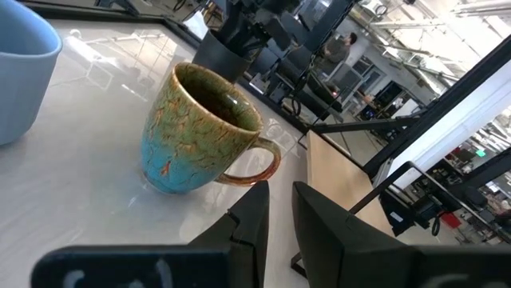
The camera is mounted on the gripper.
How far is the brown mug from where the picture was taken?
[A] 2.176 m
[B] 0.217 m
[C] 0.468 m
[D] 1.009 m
B
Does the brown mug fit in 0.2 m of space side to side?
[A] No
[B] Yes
B
